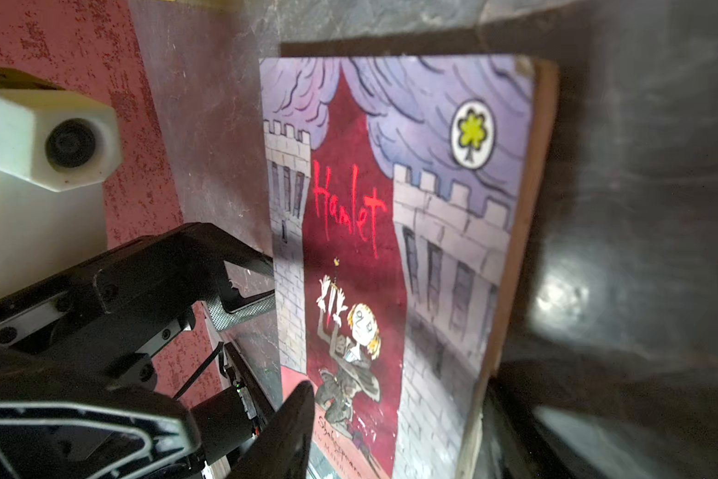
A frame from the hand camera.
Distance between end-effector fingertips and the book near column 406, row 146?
About 71 mm
